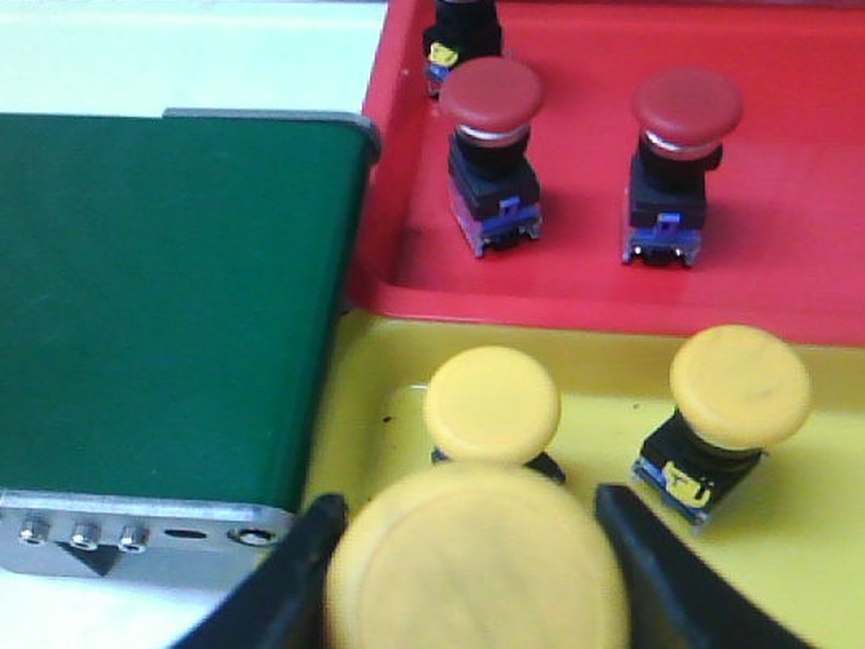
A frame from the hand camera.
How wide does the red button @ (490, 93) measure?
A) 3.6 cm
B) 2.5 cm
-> A
